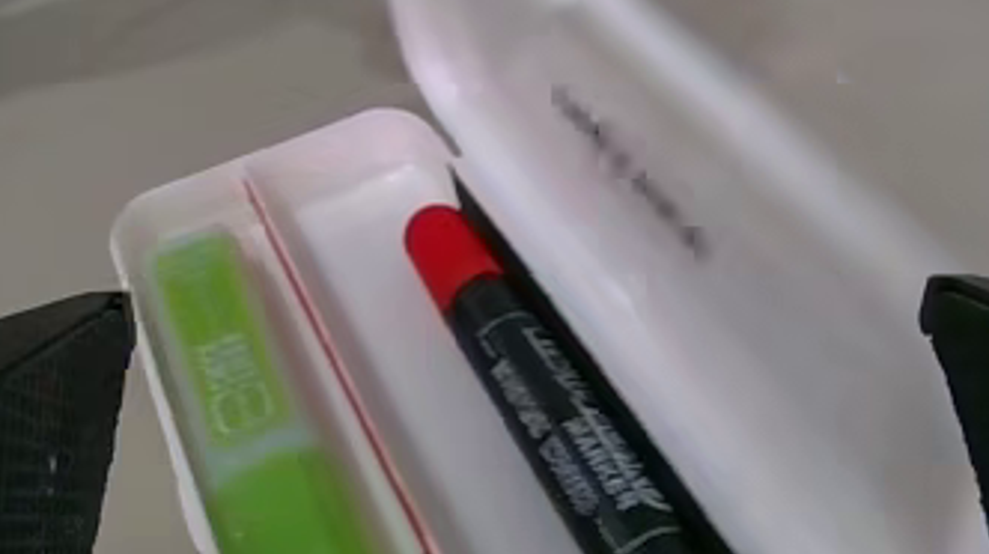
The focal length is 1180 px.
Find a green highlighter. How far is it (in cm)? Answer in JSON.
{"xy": [293, 540], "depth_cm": 20.9}
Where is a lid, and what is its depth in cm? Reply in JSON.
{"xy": [737, 284], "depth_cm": 19.9}
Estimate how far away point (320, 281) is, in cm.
28.2
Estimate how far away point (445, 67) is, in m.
0.286
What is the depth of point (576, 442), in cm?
21.3
